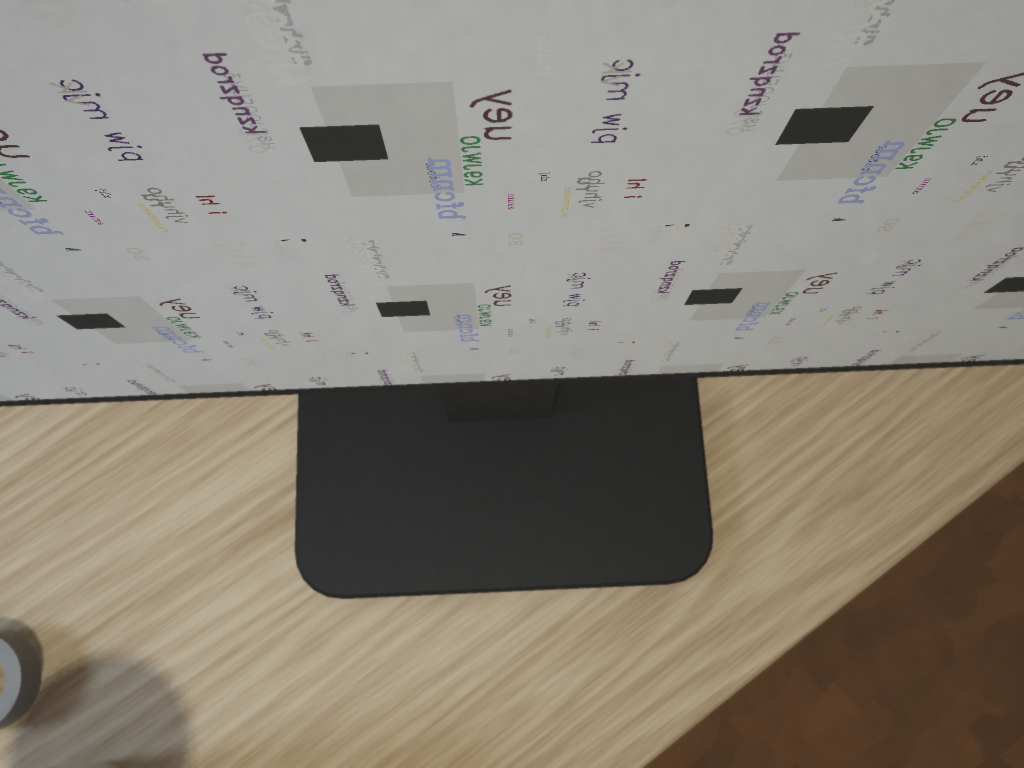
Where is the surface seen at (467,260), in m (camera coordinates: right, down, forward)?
(-0.012, -0.033, 0.224)

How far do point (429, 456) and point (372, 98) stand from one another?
0.32 metres

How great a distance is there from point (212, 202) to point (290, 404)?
29.4 cm

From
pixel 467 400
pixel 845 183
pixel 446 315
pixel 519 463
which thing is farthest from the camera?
pixel 519 463

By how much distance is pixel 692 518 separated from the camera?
17.55 inches

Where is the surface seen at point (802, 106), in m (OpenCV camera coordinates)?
(0.055, -0.053, 0.161)

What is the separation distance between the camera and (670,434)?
45.7 cm

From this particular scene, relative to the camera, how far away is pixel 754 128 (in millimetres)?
168

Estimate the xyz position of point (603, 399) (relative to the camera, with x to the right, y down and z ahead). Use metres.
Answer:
(0.050, 0.008, 0.462)

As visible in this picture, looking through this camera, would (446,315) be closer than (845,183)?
No

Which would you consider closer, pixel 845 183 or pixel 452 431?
pixel 845 183

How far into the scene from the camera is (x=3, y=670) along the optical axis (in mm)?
417

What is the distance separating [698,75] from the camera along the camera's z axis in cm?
15.0

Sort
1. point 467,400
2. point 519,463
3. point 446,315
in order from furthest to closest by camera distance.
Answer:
point 519,463, point 467,400, point 446,315

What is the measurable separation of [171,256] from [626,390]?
0.961 ft

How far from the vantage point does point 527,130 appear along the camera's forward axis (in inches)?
6.49

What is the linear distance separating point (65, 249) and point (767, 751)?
125.4 centimetres

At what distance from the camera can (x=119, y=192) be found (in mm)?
181

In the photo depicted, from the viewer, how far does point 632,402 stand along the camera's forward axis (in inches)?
18.19

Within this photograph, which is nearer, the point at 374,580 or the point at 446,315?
the point at 446,315

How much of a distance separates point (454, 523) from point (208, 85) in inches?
12.76

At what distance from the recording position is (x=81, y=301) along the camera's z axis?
240 mm

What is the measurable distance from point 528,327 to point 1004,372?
13.25 inches
